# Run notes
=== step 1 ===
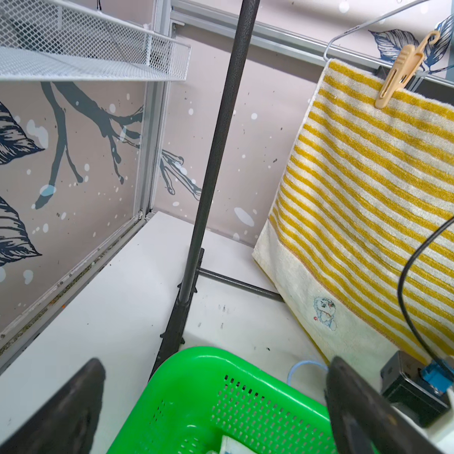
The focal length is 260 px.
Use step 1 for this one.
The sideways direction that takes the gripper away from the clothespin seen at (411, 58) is left.
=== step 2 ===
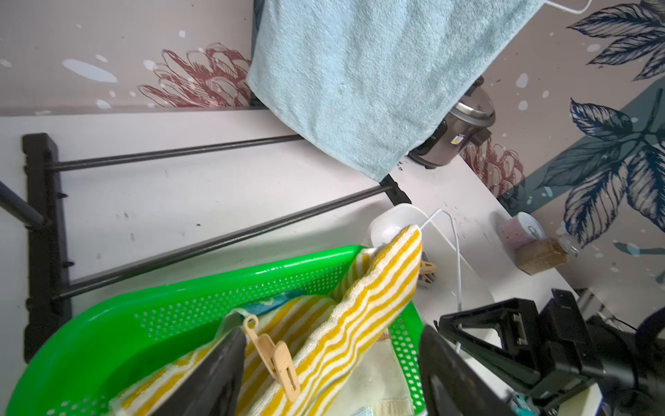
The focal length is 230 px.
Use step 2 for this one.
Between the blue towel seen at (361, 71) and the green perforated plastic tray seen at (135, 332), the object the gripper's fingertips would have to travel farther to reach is the blue towel.
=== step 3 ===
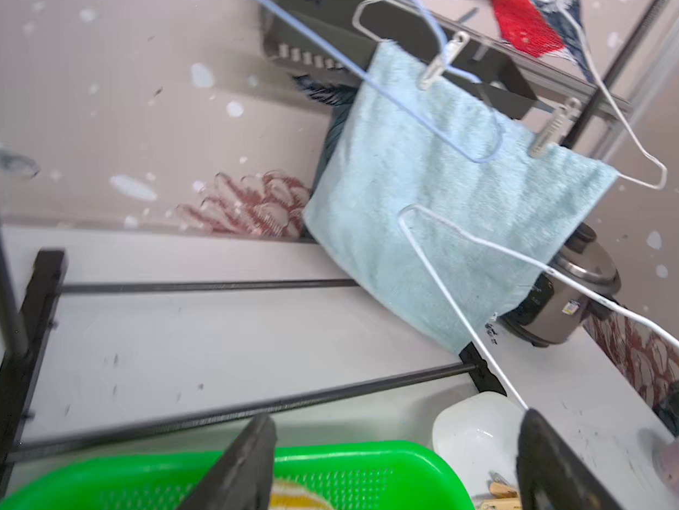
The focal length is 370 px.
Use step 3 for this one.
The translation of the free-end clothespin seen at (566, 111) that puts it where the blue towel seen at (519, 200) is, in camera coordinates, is 2.8 cm left, 8.5 cm down and 6.8 cm forward.
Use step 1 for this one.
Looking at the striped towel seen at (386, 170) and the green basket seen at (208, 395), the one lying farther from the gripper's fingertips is the striped towel.
